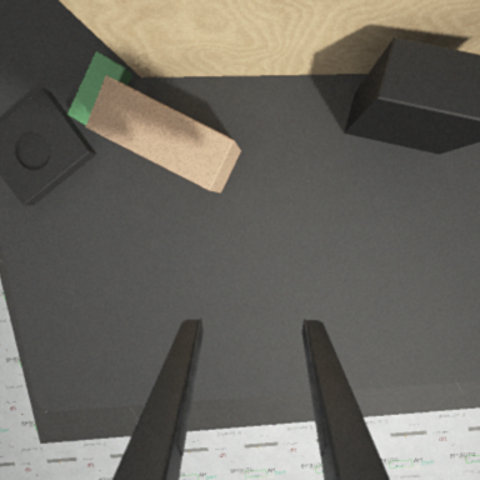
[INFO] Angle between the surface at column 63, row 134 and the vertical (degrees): 90
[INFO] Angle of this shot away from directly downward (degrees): 10
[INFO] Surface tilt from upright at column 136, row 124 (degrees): 90
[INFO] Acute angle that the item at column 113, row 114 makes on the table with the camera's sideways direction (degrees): 26
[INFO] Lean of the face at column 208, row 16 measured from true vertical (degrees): 0
